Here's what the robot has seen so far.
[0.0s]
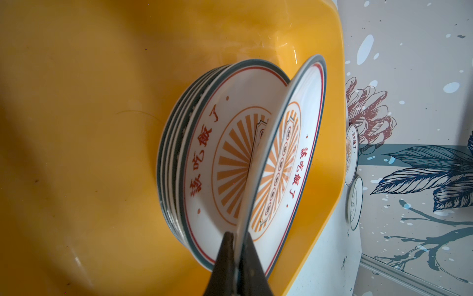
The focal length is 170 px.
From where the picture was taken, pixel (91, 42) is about ten centimetres away.
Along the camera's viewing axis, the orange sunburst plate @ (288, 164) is nineteen centimetres out.
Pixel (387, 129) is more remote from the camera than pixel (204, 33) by thirty-four centimetres.
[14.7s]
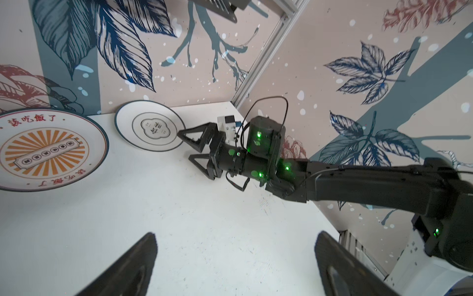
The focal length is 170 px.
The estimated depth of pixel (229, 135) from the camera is forty centimetres.
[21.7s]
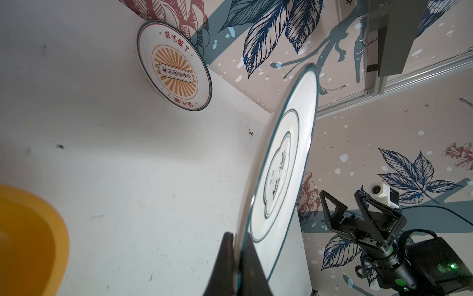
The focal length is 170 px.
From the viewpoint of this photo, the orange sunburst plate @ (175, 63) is thirty-five centimetres away.
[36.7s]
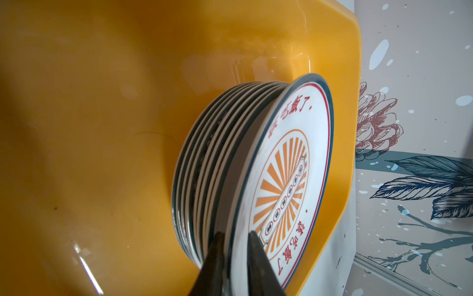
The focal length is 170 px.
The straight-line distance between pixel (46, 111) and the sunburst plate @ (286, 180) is sixteen centimetres.
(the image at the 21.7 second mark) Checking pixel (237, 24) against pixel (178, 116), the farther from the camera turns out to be pixel (237, 24).
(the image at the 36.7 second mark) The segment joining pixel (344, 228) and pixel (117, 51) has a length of seventy-seven centimetres.
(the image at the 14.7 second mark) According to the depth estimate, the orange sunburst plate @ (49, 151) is thirty-one centimetres from the camera.
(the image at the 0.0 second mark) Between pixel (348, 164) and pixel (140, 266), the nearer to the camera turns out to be pixel (140, 266).
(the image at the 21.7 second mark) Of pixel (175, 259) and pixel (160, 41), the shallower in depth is pixel (175, 259).
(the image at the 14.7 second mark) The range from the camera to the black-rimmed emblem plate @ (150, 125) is forty-seven centimetres.
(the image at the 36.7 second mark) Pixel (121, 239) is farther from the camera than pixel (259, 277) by five centimetres.
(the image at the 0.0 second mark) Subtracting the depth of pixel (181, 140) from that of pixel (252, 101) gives four centimetres.
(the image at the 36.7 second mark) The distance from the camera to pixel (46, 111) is nine centimetres.
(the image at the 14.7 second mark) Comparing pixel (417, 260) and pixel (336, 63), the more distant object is pixel (336, 63).
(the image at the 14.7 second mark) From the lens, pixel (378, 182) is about twenty-five centimetres away.
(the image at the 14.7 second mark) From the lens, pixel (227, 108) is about seventy-six centimetres away.
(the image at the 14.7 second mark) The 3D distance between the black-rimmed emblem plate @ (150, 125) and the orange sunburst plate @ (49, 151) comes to twenty centimetres.
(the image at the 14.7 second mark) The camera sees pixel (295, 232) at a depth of fifty-three centimetres.
